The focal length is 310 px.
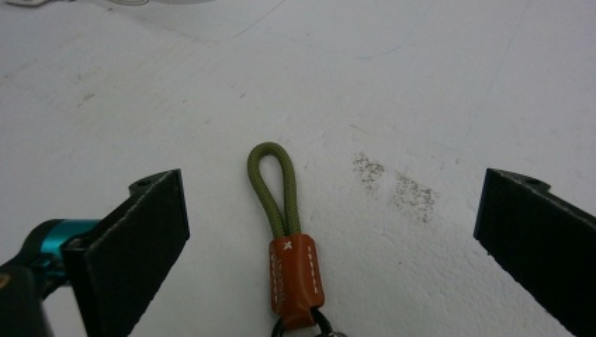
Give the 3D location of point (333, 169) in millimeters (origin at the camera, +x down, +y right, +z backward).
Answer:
(1, 21, -179)

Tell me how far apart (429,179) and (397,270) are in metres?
0.056

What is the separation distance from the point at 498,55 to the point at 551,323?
0.182 metres

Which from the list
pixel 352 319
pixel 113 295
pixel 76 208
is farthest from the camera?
pixel 76 208

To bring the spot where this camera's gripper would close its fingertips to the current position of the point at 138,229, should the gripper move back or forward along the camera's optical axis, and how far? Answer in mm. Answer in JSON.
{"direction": "back", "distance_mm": 43}

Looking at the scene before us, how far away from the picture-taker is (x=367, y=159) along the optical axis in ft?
0.594

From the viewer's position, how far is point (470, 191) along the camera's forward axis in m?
0.162

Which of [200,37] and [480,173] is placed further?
[200,37]

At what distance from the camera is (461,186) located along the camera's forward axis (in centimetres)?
16.5

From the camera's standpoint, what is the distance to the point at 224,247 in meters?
0.158

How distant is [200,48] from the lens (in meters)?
0.264

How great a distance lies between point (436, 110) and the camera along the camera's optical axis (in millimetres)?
198

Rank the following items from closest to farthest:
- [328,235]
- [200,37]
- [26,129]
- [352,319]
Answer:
[352,319]
[328,235]
[26,129]
[200,37]

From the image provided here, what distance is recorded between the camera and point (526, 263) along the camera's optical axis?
0.078 meters

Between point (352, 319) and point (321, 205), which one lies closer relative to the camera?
point (352, 319)

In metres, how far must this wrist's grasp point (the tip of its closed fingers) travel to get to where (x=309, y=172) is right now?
0.067

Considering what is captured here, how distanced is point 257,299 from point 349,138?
10.7cm

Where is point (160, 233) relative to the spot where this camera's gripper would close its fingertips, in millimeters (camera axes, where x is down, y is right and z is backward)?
(10, -44, 34)

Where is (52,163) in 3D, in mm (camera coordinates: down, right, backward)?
(-3, -164, -203)

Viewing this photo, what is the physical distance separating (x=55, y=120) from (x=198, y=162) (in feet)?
0.426

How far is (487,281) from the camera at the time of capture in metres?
0.136

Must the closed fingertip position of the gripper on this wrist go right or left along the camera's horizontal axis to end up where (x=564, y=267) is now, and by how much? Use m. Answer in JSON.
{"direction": "right", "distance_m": 0.050}

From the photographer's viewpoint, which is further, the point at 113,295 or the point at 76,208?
the point at 76,208

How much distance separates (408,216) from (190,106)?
16.6 cm

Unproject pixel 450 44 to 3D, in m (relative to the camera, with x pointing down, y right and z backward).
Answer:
(-0.096, 0.119, -0.236)

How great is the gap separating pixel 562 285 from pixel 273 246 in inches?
4.23

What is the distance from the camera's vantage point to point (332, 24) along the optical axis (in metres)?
0.266
